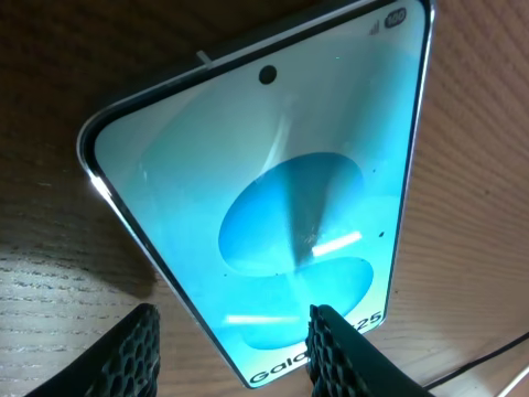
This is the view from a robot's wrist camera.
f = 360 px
How far do the fingertips need to slide left or right to match up with the phone? Measure in cm. Answer in JSON. Use signs: + is right.
Answer: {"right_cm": 0.4}
gripper cam: up or down to line up with the phone? Answer in JSON.
Answer: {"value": "up"}
Along the viewing direction, how far away is the phone? Measure in cm. Answer in JSON.
Answer: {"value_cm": 7.1}
